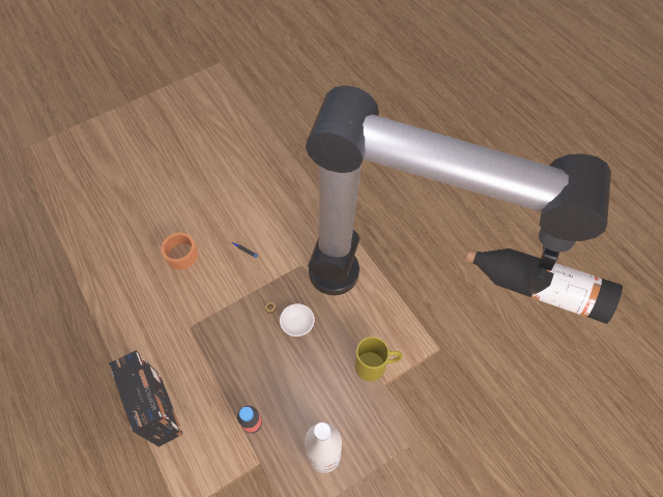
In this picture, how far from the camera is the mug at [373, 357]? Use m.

About 1.37 meters.

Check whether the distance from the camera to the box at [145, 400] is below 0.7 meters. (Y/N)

N.

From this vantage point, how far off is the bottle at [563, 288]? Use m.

About 1.15 meters.

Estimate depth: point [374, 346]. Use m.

About 1.34 meters.

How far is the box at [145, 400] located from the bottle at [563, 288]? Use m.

About 0.91 meters.

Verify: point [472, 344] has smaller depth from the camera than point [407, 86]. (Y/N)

Y.

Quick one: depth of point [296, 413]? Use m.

About 1.31 meters.

